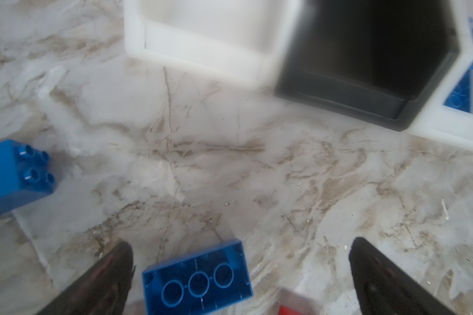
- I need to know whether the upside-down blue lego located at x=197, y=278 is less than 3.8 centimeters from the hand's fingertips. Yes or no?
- no
